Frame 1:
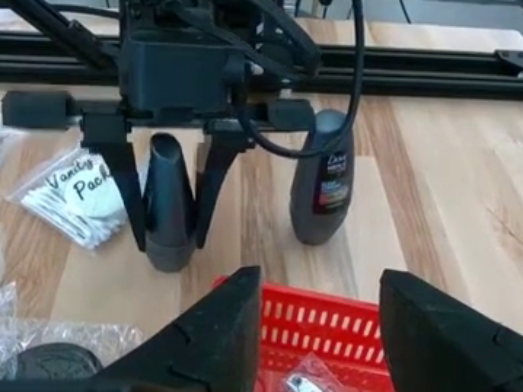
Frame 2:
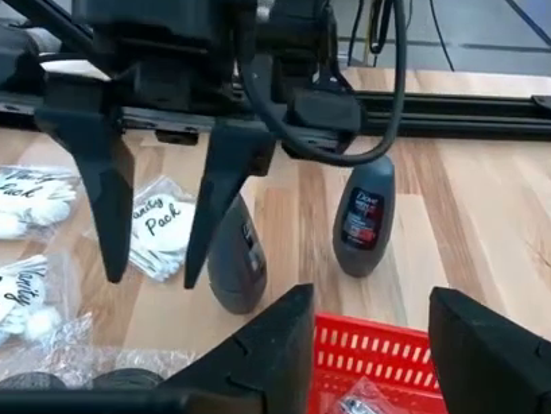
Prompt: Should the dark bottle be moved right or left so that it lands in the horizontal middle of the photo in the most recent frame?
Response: left

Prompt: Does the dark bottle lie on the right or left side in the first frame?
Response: left

